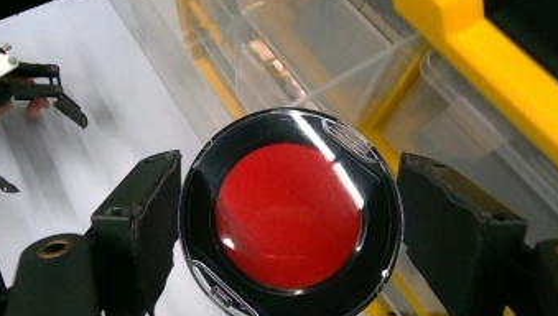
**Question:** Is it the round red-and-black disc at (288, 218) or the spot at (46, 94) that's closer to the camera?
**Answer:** round red-and-black disc at (288, 218)

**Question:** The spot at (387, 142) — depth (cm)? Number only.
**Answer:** 21.0

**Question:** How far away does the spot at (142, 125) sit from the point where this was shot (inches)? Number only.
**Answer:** 17.0

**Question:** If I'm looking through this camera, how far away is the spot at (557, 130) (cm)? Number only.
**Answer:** 11.0

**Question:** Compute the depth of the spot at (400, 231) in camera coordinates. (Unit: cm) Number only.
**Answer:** 8.2

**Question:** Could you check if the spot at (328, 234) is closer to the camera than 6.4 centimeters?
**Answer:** nope

